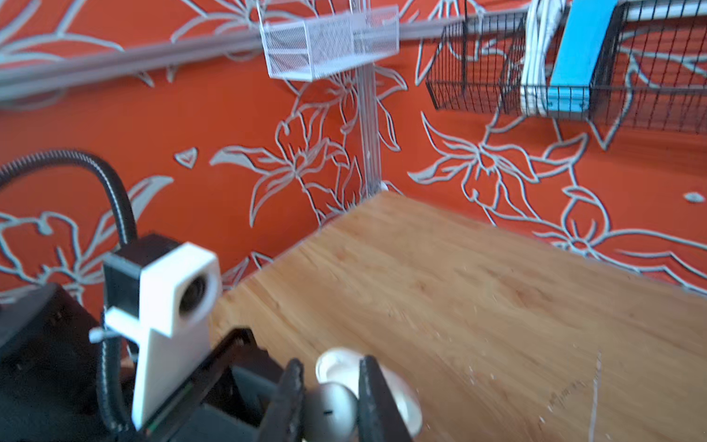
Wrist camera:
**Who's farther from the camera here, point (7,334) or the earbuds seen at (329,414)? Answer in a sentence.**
Depth comparison of point (7,334) and the earbuds seen at (329,414): the farther is point (7,334).

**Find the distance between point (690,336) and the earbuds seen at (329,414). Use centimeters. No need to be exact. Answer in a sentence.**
Going straight from point (690,336) to the earbuds seen at (329,414) covers 62 cm.

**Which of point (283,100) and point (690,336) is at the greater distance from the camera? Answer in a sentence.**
Of point (283,100) and point (690,336), the camera is farther from point (283,100).

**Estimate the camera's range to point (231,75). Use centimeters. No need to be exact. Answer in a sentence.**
In this image, the depth of point (231,75) is roughly 58 cm.

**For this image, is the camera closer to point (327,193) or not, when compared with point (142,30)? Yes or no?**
No.

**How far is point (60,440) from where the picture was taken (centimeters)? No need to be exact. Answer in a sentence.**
Measured from the camera, point (60,440) is 18 cm away.

